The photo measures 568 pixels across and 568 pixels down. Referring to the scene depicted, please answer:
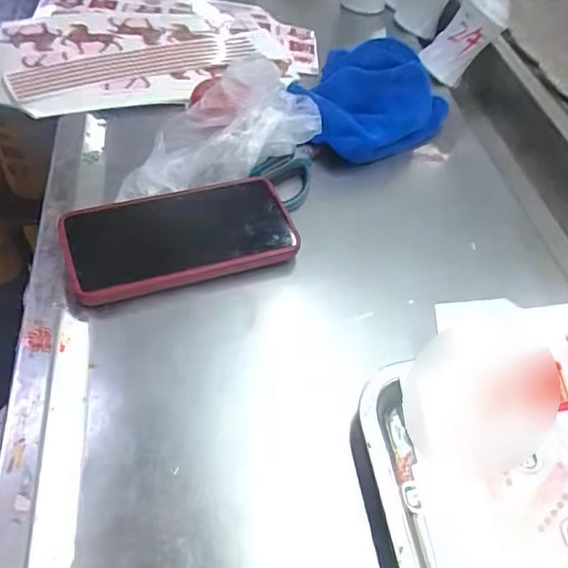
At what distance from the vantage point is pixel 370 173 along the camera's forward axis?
0.564 m

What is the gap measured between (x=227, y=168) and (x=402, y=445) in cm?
26.3

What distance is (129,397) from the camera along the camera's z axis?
359 mm

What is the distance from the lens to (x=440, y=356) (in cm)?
37.6

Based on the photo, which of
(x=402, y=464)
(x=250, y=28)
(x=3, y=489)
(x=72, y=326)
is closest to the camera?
(x=3, y=489)

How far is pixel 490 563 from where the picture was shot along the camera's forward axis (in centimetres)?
31.8

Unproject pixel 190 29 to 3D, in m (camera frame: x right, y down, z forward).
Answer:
(-0.112, -0.303, 0.696)

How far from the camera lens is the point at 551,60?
67.4cm

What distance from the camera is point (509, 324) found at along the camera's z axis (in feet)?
1.275

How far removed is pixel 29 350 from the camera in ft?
1.214

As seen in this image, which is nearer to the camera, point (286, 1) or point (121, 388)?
point (121, 388)

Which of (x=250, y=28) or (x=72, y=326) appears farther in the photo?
(x=250, y=28)

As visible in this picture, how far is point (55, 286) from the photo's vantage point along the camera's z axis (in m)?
0.409

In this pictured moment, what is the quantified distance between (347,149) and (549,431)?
30.5 centimetres

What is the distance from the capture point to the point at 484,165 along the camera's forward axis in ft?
1.872

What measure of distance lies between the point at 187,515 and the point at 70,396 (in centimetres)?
10.2

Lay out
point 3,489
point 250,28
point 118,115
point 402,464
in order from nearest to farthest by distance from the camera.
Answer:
1. point 3,489
2. point 402,464
3. point 118,115
4. point 250,28

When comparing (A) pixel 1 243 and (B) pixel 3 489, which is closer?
(B) pixel 3 489

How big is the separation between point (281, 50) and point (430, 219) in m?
0.320

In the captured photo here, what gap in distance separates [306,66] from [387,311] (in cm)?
37.9

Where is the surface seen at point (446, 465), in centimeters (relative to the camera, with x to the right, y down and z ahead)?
(9.7, 10.8, 34.7)

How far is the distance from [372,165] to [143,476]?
0.363m

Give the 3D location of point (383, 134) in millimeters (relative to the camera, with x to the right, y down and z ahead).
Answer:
(95, -144, 563)
